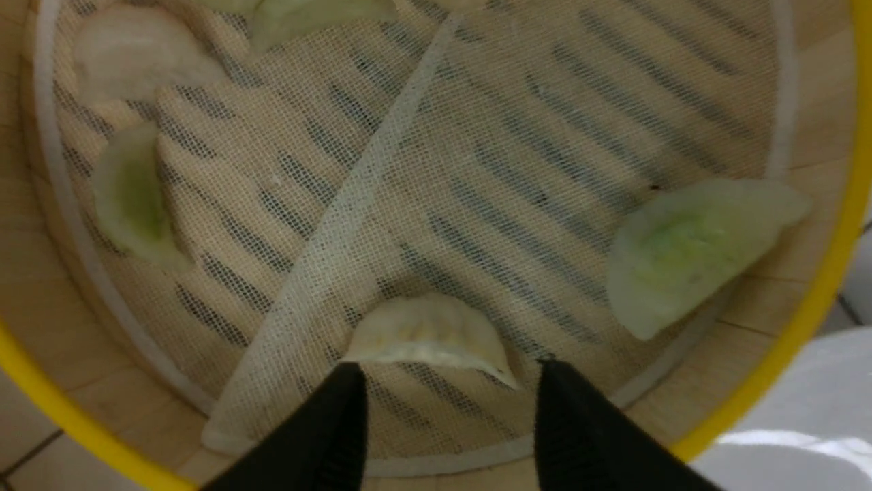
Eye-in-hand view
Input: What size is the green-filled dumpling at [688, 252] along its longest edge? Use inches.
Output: 2.2
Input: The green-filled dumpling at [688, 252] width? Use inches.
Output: 1.3
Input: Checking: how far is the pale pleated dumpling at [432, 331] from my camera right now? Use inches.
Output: 7.2
